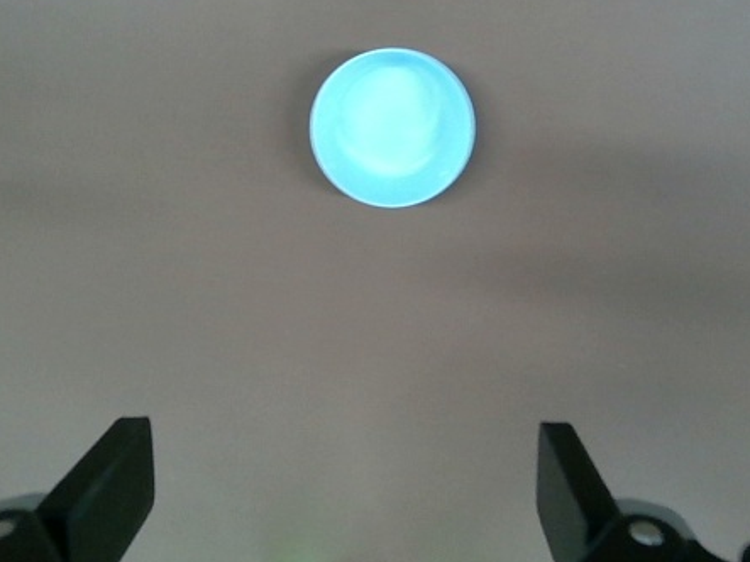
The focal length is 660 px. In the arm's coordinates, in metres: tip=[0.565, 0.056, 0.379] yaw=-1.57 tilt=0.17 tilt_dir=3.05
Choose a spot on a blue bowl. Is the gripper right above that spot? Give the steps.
Blue bowl: pixel (393, 110)
Spot straight below the gripper: (384, 138)
Offset right in the picture ≈ 0.007 m
Offset up in the picture ≈ 0.023 m
Picture right, in the arm's axes = (cos(yaw), sin(yaw)) = (cos(-1.57), sin(-1.57)) = (0.001, -1.000)
Picture up, in the arm's axes = (-sin(yaw), cos(yaw)) = (1.000, 0.001)
Move = offset right * picture right + offset up * picture up = 0.007 * (0.001, -1.000) + 0.023 * (1.000, 0.001) = (0.023, -0.007) m
Target = tip + move = (0.565, 0.056) + (0.023, -0.007) = (0.588, 0.049) m
Distance to move = sqrt(0.023^2 + (-0.007)^2) = 0.024 m
Lined up (within 0.02 m)? 0.024 >= 0.02, so no
